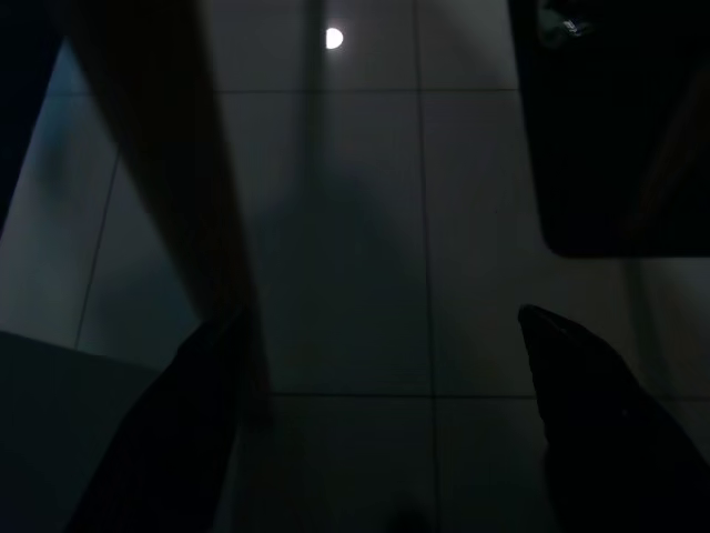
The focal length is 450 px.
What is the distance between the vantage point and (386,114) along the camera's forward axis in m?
0.87

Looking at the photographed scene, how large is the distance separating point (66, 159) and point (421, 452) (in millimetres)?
851

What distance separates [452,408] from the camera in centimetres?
68.5

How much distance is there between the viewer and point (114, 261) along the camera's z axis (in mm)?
791

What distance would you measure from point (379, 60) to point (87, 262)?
2.254ft

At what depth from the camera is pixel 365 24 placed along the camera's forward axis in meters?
0.94

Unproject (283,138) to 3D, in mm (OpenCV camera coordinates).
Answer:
(-137, -252, 859)

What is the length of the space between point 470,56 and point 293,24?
38.1cm

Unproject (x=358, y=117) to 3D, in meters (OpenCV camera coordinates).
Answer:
(0.009, -0.296, 0.869)

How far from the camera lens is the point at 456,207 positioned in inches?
31.65

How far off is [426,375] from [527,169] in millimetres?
428

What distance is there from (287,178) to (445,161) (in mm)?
298

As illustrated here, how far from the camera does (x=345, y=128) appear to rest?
0.86 metres

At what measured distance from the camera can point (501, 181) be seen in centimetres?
81.6

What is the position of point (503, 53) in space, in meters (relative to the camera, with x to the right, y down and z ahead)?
(0.305, -0.439, 0.899)

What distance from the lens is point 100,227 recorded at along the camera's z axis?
81.3 centimetres

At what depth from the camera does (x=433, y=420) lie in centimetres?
68.0

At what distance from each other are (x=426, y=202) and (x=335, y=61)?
0.36 m
